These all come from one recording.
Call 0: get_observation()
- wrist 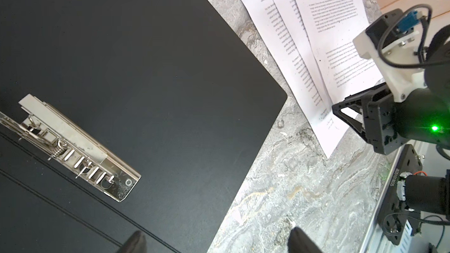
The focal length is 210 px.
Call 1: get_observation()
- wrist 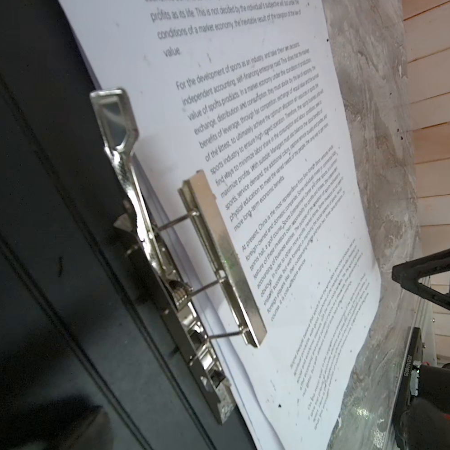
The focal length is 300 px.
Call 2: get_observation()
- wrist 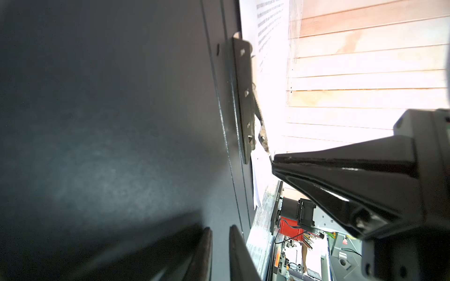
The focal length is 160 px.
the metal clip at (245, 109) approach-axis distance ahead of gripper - 44 mm
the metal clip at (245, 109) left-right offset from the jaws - right by 18 mm
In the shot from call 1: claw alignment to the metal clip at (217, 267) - left by 14 mm / up by 31 mm
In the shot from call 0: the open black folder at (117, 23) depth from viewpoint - 211 mm
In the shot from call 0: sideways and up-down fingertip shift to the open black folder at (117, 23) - left by 97 mm / up by 73 mm
